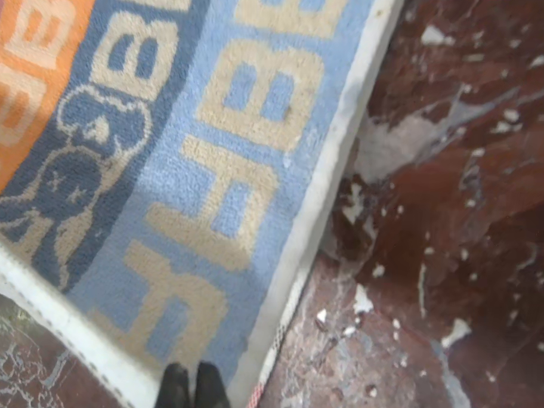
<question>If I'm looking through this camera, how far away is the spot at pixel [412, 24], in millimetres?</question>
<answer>142 millimetres</answer>
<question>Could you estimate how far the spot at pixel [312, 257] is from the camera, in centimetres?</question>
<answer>16.0 centimetres</answer>
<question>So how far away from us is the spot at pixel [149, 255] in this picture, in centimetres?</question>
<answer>14.7 centimetres</answer>
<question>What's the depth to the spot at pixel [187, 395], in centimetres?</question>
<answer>8.5 centimetres</answer>
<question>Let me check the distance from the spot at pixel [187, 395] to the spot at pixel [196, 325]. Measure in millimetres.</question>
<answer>50 millimetres</answer>
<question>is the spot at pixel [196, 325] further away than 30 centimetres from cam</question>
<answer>no</answer>
